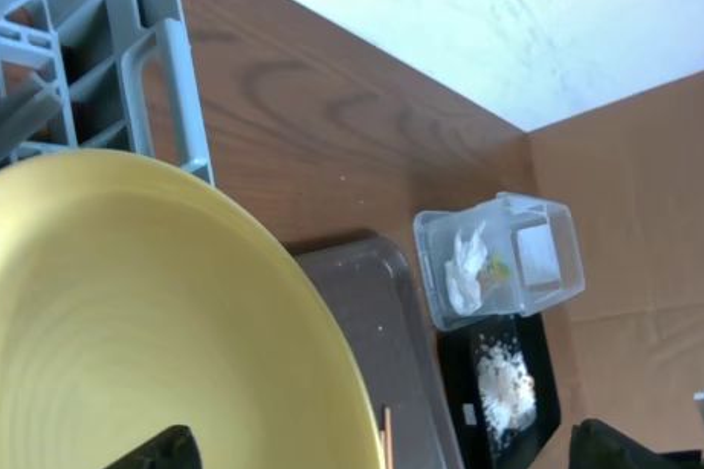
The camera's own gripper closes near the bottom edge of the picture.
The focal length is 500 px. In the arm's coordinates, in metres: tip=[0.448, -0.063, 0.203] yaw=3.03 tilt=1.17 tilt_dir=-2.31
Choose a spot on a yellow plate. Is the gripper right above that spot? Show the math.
Yellow plate: at (55, 332)
Where the gripper would land: (63, 452)
Offset right in the picture ≈ -0.014 m
Offset up in the picture ≈ 0.038 m
Picture right, in the arm's axes = (cos(yaw), sin(yaw)) = (cos(3.03), sin(3.03)) = (-0.994, 0.111)
Picture up, in the arm's axes = (-sin(yaw), cos(yaw)) = (-0.111, -0.994)
Move = offset right × picture right + offset up × picture up = -0.014 × (-0.994, 0.111) + 0.038 × (-0.111, -0.994) = (0.010, -0.039) m
Goal = tip + move = (0.448, -0.063) + (0.010, -0.039) = (0.458, -0.102) m
Distance to move = √(0.010² + (-0.039)²) = 0.040 m
Lined up (within 0.02 m)? 0.040 ≥ 0.02, so no
